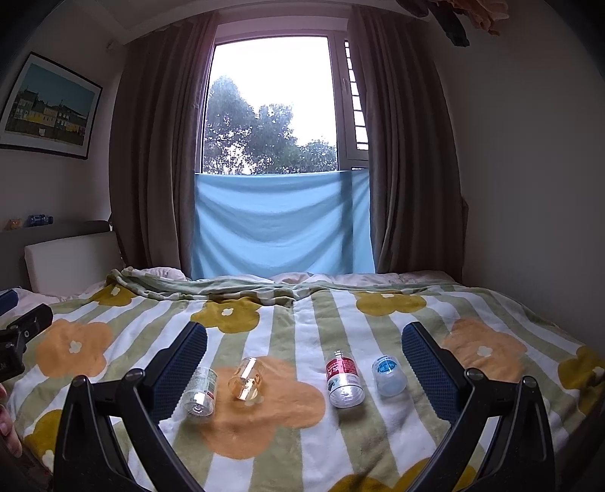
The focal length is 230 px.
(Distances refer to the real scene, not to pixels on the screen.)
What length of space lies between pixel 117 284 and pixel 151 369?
105.2 cm

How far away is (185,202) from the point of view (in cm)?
112.9

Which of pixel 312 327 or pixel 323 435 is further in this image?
pixel 312 327

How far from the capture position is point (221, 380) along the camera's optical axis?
1.454ft

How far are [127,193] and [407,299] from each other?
4.982 feet

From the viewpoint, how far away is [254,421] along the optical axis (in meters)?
0.329

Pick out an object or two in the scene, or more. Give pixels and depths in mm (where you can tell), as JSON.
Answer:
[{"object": "clear amber cup", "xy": [247, 379]}, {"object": "red-labelled bottle", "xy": [342, 379], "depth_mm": 373}, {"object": "small blue-labelled bottle", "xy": [389, 374], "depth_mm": 372}, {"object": "striped blanket", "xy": [294, 434], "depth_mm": 301}, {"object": "clear labelled bottle", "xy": [200, 392]}]

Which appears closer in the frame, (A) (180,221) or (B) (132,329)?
(B) (132,329)

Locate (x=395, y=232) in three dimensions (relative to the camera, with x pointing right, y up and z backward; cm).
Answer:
(49.2, 13.6, -115.8)

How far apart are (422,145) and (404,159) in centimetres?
18.8

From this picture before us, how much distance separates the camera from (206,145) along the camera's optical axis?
4.070 feet

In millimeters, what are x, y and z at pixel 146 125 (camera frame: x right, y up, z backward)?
(-919, 785, -966)

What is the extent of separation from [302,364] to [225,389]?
187 mm

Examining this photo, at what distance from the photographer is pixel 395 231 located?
115.6cm

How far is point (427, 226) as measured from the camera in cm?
118.0

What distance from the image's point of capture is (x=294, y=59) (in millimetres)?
1160

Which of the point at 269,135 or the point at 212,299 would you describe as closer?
the point at 212,299

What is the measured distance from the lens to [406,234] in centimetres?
117.9
